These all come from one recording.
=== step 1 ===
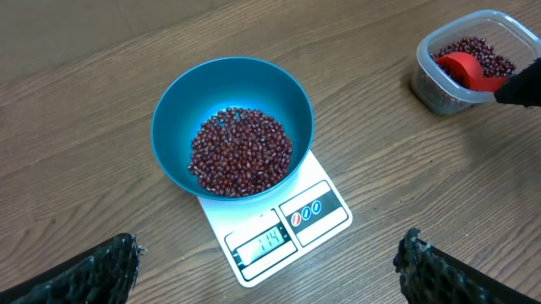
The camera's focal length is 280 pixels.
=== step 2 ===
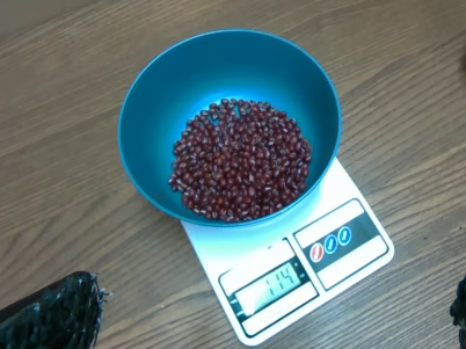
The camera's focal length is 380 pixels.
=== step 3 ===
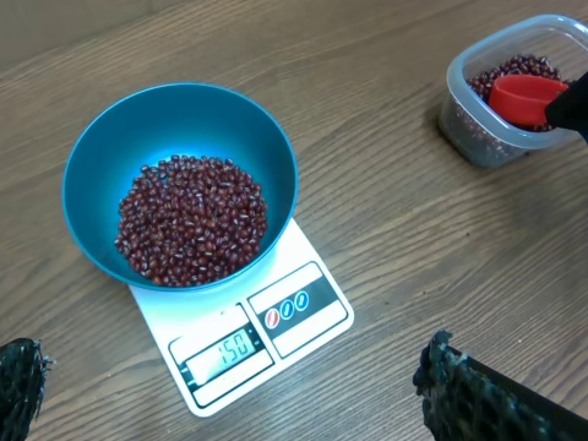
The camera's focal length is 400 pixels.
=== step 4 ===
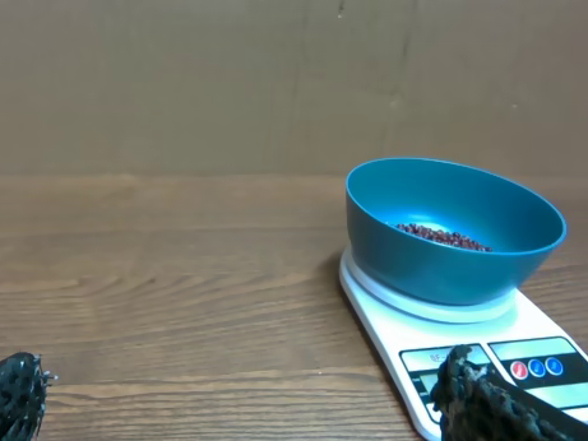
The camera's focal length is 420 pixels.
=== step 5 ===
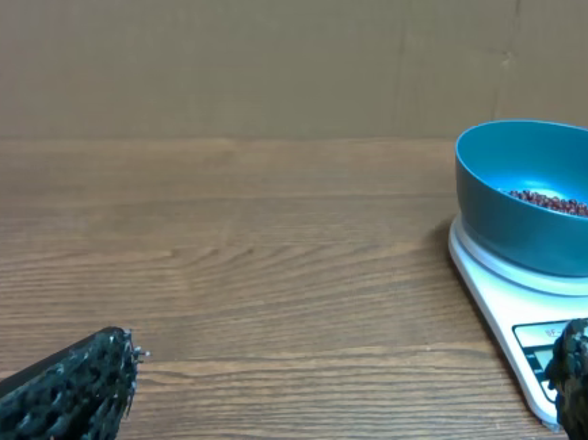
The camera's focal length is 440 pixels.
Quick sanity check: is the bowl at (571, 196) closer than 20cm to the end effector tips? No
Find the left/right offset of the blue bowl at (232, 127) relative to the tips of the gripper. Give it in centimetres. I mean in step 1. Left: 4.8cm
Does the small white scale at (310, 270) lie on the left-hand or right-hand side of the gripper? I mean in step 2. Right
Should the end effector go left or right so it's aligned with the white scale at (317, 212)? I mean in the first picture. Right
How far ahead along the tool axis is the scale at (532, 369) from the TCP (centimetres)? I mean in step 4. 15.1cm
